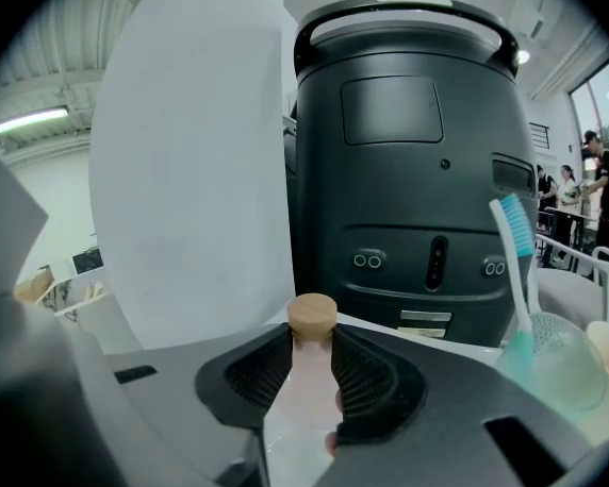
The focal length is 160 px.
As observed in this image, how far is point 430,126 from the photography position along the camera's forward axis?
0.169 metres

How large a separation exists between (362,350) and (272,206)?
21.2cm

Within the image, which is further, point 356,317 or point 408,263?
point 356,317

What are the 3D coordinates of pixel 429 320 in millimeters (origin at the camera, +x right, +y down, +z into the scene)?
(232, 145, 232)

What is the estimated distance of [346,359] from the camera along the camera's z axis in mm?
79

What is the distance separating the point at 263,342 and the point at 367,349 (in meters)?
0.053

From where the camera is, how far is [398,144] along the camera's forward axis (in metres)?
0.198

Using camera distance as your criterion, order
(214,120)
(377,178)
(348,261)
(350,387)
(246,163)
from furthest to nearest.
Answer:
(348,261) → (377,178) → (246,163) → (214,120) → (350,387)

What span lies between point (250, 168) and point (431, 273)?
32.1 cm

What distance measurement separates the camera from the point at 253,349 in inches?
2.65

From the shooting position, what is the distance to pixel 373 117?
0.203 m

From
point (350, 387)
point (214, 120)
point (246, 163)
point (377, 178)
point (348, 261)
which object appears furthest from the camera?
point (348, 261)

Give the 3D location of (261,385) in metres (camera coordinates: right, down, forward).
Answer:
(-0.024, 0.075, 0.067)

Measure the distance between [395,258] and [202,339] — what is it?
299 mm

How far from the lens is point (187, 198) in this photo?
0.141 metres

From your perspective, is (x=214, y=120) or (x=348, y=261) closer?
(x=214, y=120)

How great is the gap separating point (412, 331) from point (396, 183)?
10.88 inches

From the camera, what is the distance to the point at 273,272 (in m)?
0.248

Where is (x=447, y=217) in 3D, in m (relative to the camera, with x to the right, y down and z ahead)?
(0.219, -0.042, 0.193)

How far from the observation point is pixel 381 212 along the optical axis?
237mm

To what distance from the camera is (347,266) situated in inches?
11.22

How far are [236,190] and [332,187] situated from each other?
0.157 meters

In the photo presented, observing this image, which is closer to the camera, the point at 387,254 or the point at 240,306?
the point at 240,306
